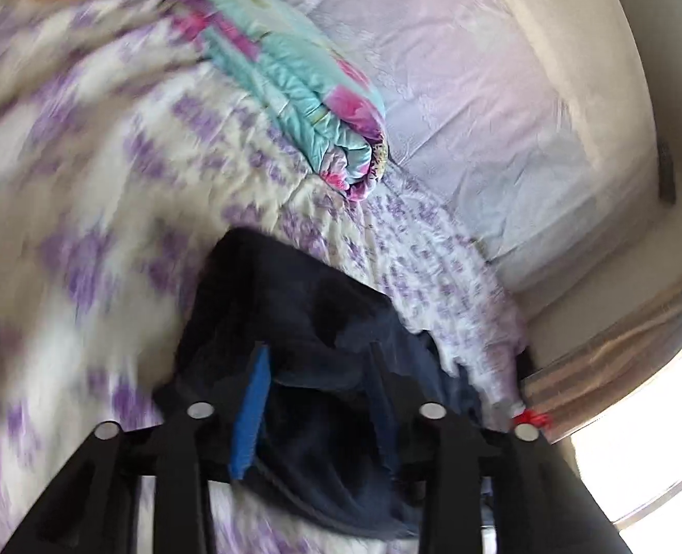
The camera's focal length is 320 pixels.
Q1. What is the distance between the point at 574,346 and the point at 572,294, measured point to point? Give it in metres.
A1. 0.230

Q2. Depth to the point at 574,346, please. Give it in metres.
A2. 1.031

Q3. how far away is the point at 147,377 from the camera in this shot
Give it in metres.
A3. 0.120

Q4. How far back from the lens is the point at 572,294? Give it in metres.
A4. 1.126

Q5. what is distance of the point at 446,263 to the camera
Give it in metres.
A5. 0.870

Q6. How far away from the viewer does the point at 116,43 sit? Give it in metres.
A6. 0.169

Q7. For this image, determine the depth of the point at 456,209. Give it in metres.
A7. 0.908

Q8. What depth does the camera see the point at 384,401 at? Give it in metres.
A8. 0.087

